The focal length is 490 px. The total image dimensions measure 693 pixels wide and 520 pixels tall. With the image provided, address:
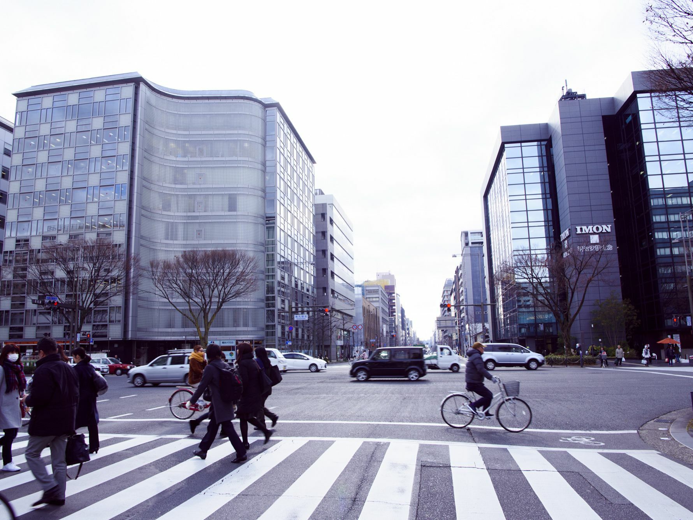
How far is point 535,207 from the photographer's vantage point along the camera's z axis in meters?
62.1

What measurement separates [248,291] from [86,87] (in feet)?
113

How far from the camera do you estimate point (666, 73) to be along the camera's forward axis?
982 cm

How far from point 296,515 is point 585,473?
4165 mm

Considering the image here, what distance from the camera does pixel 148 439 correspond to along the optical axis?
948 cm

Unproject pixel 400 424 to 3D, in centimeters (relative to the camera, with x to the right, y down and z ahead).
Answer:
(118, 361, 1073)

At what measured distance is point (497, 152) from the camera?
226 ft

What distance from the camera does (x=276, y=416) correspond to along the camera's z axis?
9880mm

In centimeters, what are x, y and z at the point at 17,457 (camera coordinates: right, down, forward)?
(-560, 335, 829)

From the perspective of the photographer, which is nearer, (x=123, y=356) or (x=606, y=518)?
(x=606, y=518)

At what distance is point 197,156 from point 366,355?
1259 inches

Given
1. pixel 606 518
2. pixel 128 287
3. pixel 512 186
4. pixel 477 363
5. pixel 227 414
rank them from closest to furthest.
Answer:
pixel 606 518, pixel 227 414, pixel 477 363, pixel 128 287, pixel 512 186

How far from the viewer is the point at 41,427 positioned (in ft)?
18.1

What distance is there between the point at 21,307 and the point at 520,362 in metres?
53.2

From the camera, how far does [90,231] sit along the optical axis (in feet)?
181

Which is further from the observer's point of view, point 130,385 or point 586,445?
point 130,385

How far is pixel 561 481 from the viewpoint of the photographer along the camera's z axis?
6274 millimetres

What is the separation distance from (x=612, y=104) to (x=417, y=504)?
213 feet

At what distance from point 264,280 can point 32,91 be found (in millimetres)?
36228

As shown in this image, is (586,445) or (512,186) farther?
(512,186)

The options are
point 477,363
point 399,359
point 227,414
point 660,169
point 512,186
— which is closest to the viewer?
point 227,414

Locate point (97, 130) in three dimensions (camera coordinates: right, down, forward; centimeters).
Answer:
(-2921, -1520, 5720)

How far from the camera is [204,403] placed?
11.7 metres
